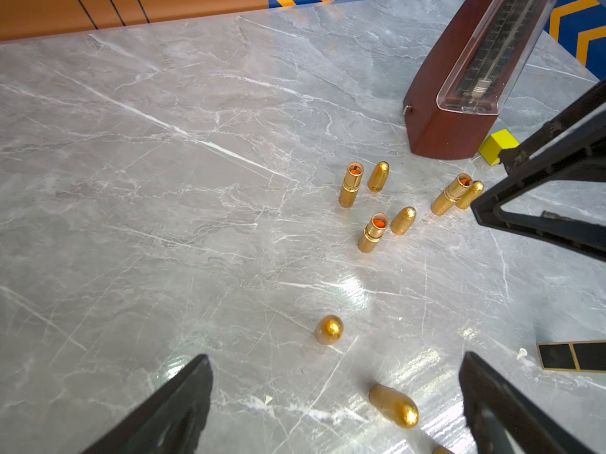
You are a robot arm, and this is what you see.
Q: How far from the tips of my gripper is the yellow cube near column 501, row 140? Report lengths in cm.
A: 35.7 cm
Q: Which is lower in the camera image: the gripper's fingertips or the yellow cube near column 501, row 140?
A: the gripper's fingertips
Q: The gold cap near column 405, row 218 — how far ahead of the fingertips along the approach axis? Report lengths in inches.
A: 7.1 in
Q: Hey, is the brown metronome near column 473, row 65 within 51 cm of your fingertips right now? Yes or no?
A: yes
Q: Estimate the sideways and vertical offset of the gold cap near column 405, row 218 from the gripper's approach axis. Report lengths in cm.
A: right by 7.1 cm, down by 3.0 cm
